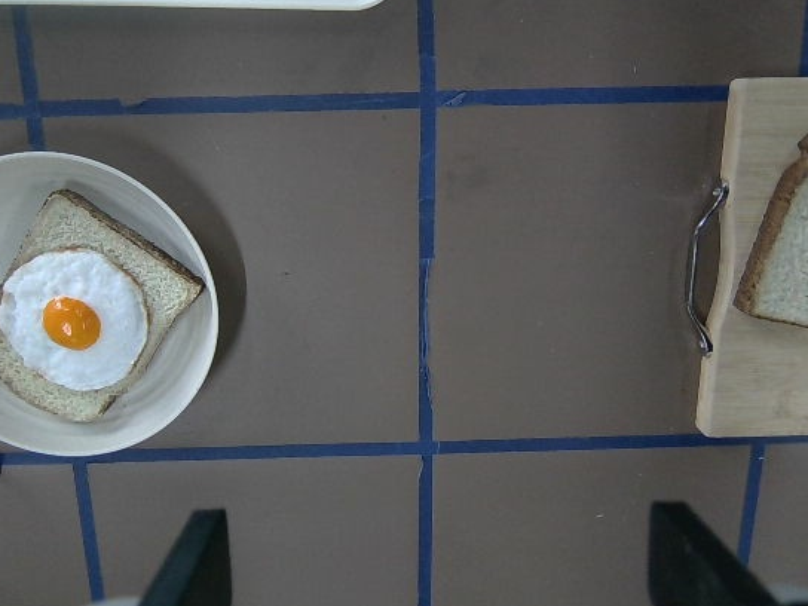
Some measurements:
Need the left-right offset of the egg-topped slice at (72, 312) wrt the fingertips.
left: 20.4 cm

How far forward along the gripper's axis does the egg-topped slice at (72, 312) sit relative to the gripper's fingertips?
around 26.5 cm

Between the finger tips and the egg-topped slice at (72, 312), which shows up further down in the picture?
the finger tips

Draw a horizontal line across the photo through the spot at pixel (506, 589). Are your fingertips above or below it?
above

